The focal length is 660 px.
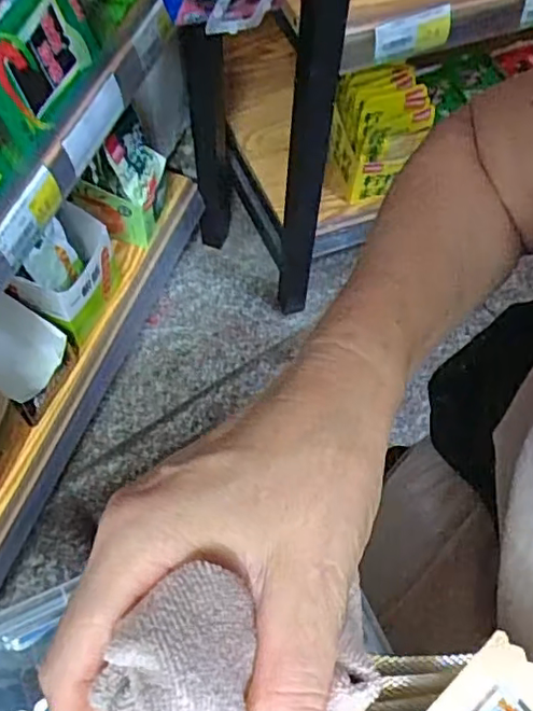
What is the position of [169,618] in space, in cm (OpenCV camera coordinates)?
(-2.4, 6.4, 15.7)

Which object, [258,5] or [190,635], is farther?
[258,5]

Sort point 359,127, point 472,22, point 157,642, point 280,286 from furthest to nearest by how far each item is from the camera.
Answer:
1. point 280,286
2. point 359,127
3. point 472,22
4. point 157,642

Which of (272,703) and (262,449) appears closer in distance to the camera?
(272,703)

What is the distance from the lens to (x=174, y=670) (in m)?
0.15

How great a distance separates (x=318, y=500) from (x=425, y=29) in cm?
60.9

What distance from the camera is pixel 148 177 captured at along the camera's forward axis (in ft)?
2.66

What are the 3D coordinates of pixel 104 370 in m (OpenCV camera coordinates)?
(-0.216, 0.020, 0.889)

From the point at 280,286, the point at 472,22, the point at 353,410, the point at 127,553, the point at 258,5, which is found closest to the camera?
the point at 127,553

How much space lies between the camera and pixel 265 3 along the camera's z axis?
1.726 feet

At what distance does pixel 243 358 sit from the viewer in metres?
0.90

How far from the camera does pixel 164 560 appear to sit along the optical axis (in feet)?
0.58

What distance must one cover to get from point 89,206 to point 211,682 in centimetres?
73.8

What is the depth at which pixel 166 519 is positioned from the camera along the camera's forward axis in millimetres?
178

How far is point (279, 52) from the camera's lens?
40.43 inches

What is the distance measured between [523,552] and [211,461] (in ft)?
0.45

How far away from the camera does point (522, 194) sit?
0.990 feet

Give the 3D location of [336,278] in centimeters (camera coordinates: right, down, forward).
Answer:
(10.1, -11.0, 96.8)

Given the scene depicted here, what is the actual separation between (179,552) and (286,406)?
0.05m

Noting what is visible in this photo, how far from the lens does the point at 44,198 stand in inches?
21.33

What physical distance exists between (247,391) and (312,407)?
68.0cm

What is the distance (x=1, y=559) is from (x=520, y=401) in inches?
26.08

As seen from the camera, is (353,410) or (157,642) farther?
(353,410)
